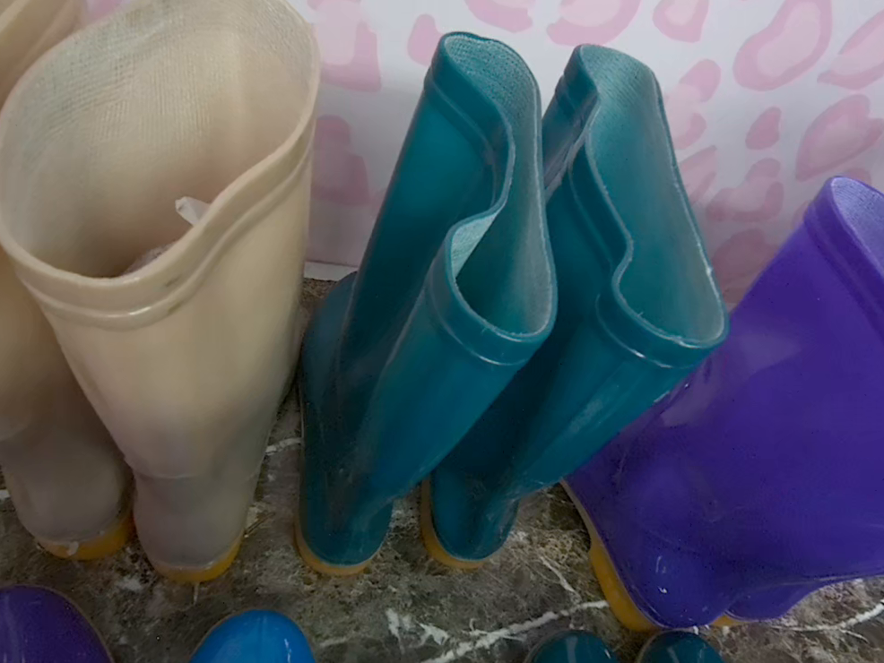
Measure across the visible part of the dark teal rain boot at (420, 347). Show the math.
Actual span ≈ 27.6 cm
Opposite edges: (318, 570), (538, 92)
Apparent span = √((538 - 318)² + (570 - 92)²) = 526 px
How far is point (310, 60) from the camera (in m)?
0.215
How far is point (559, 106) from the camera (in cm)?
27.4
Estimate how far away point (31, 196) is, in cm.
17.6
